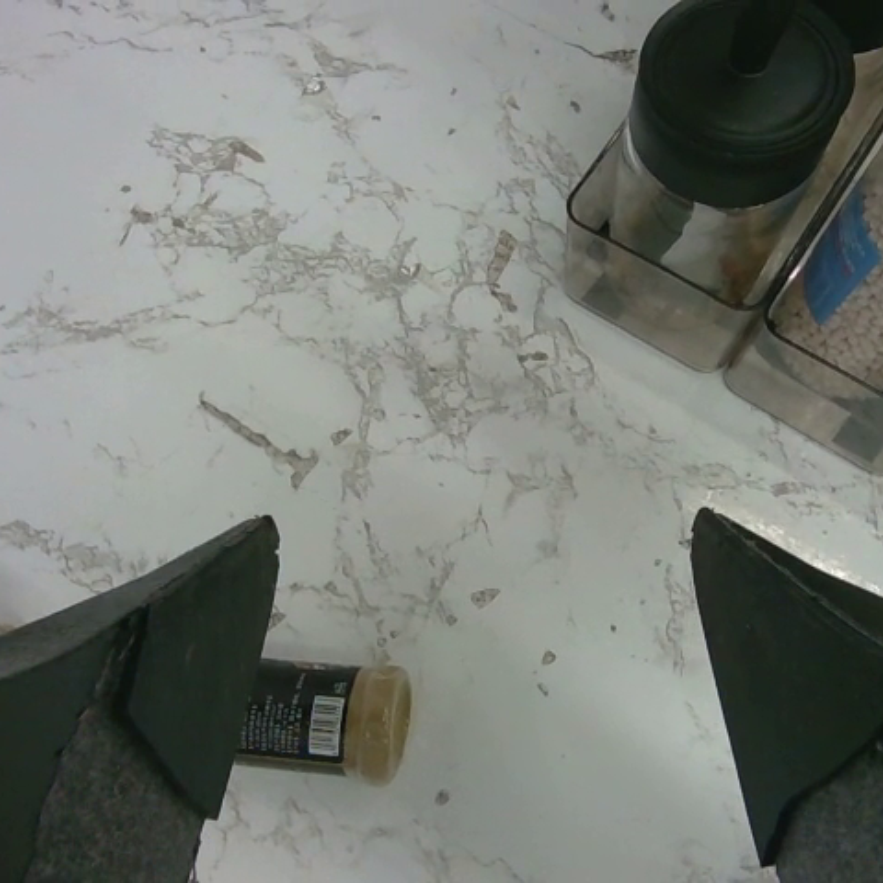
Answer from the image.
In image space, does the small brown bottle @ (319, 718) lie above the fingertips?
No.
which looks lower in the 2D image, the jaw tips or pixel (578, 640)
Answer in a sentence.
In the 2D image, pixel (578, 640) appears lower than the jaw tips.
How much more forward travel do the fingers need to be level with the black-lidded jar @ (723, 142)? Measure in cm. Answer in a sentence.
For the fingertips to be even with the black-lidded jar @ (723, 142), the arm must advance 11.2 centimetres.
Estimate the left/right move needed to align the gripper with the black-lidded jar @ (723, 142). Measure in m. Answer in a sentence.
The lateral offset of the black-lidded jar @ (723, 142) from the gripper fingertips is 0.067 metres to the right.
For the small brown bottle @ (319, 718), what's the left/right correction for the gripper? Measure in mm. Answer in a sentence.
With respect to the gripper tips, the lateral displacement of the small brown bottle @ (319, 718) is 56 millimetres to the left.
